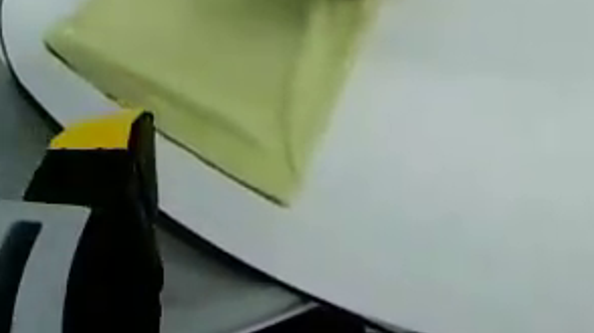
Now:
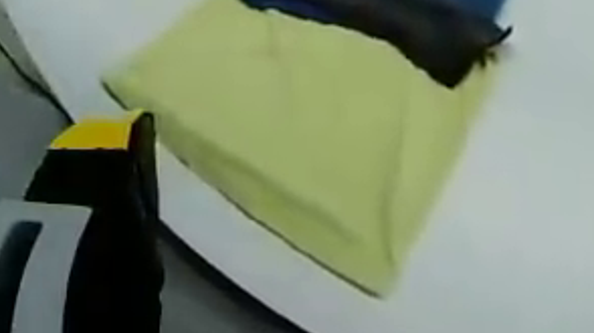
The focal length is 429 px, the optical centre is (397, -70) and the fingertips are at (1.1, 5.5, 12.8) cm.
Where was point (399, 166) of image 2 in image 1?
[299, 69]
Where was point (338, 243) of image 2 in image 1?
[242, 151]
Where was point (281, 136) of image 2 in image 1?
[193, 56]
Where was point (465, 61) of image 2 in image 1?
out of view
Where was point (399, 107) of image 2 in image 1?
[299, 13]
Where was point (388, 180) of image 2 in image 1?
[289, 83]
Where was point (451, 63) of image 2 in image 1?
out of view
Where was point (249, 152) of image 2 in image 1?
[164, 75]
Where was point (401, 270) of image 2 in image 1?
[304, 174]
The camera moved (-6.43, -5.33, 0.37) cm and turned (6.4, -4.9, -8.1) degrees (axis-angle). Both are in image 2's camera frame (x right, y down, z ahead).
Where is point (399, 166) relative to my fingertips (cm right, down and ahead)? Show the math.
Match in image 1: (299, 69)
Lens distortion: too large to triangulate
Estimated depth ≈ 28.8 cm
Right of the camera ≈ 0.1 cm
Down from the camera ≈ 17.8 cm
Offset = (right, down, depth) − fingertips = (0.1, 17.8, 28.8) − (1.1, 5.5, 12.8) = (-1.0, 12.3, 16.0) cm
Would closing now pinch that exact spot? no
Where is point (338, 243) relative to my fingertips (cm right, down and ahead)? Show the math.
Match in image 1: (242, 151)
Lens distortion: too large to triangulate
Estimated depth ≈ 23.5 cm
Right of the camera ≈ -4.0 cm
Down from the camera ≈ 21.5 cm
Offset = (right, down, depth) − fingertips = (-4.0, 21.5, 23.5) − (1.1, 5.5, 12.8) = (-5.1, 16.0, 10.7) cm
Would closing now pinch that exact spot? no
